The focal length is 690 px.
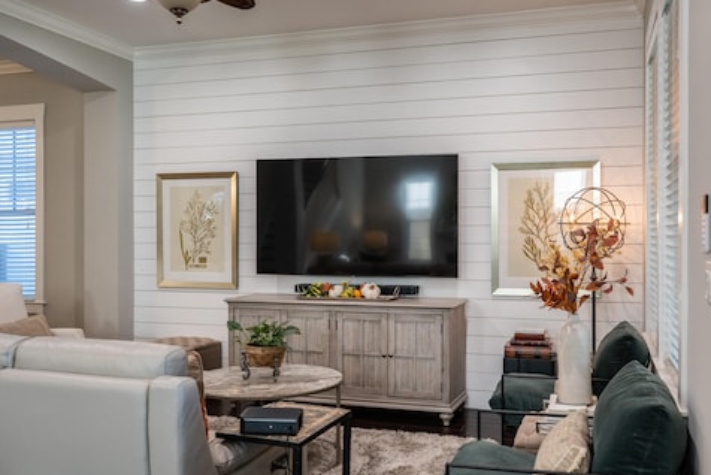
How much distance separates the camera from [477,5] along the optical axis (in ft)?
16.5

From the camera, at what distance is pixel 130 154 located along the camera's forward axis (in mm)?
6405

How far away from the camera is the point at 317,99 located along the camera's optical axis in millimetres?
5801

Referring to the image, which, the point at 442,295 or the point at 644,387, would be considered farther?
the point at 442,295

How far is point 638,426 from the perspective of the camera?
6.40ft

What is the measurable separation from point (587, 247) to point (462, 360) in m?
1.89

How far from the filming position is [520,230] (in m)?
5.13

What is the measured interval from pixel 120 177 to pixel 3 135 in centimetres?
153

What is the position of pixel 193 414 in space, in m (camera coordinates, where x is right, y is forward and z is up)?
(-0.51, 2.15, -0.55)

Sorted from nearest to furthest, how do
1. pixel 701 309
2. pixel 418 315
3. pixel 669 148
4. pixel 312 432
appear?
1. pixel 701 309
2. pixel 312 432
3. pixel 669 148
4. pixel 418 315

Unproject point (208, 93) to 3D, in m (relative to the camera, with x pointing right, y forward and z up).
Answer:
(-1.29, 6.18, 1.27)

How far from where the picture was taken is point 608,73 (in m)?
4.96

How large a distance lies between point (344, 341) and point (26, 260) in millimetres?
3541

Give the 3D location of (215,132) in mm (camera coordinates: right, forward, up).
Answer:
(-1225, 6152, 923)

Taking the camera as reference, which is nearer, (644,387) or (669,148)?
(644,387)

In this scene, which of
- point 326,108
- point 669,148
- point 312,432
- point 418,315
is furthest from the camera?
point 326,108

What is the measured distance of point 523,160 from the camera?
5163mm

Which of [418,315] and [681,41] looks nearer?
[681,41]

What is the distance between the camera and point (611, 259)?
193 inches

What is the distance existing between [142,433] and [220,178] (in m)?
4.17

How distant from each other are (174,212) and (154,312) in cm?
94

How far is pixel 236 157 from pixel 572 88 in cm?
285

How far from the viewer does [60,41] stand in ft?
18.4
